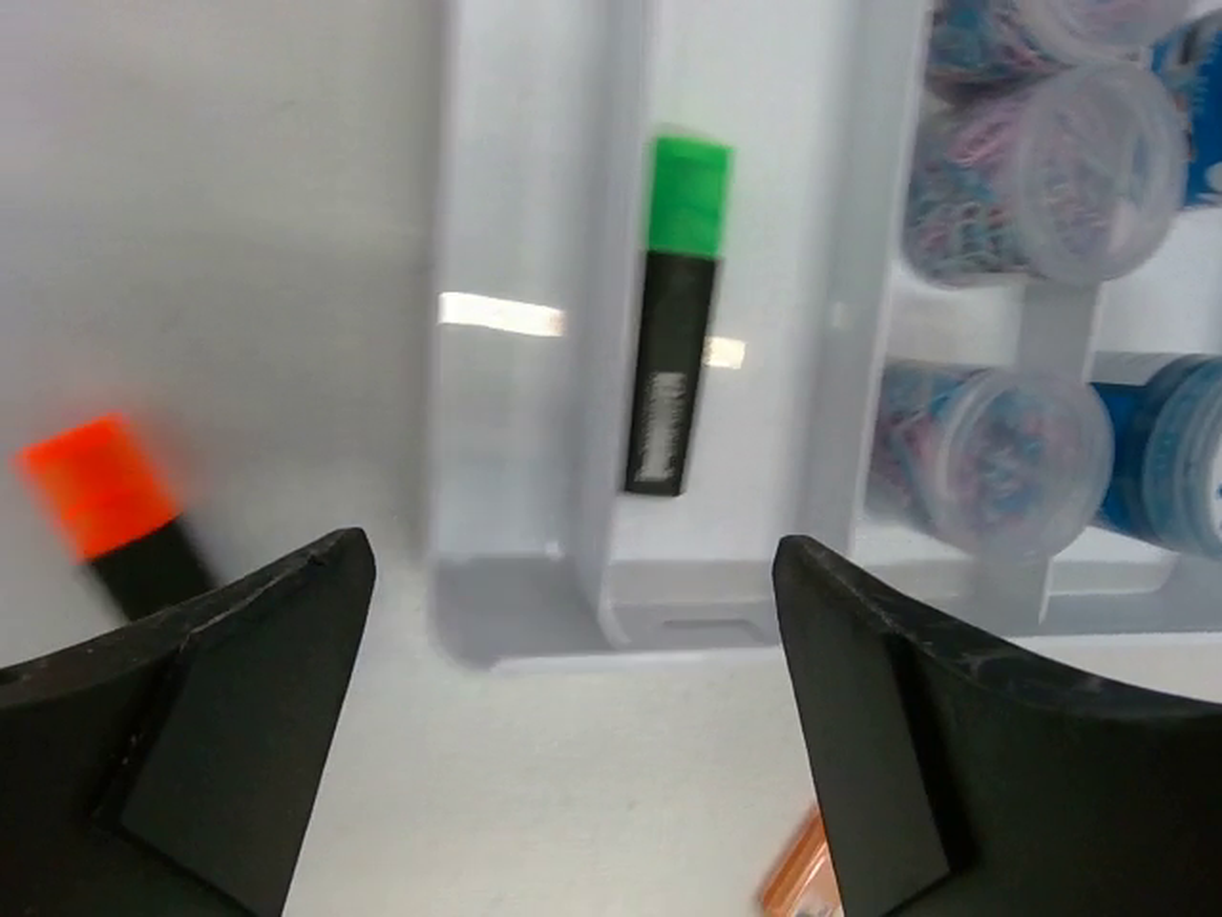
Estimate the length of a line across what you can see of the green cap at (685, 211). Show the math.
True size ≈ 3.2 cm
Opposite edges: (681, 252), (694, 138)
Size in the image = sqrt((694 - 681)^2 + (252 - 138)^2) = 115 px
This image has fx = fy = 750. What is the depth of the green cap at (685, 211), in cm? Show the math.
Depth = focal length * true size / size in the image = 750 * 3.2 / 115 = 20.9 cm
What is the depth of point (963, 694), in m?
0.07
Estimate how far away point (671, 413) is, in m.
0.23
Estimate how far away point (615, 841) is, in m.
0.27
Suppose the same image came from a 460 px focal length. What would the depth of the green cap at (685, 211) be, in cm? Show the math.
Depth = focal length * true size / size in the image = 460 * 3.2 / 115 = 12.8 cm
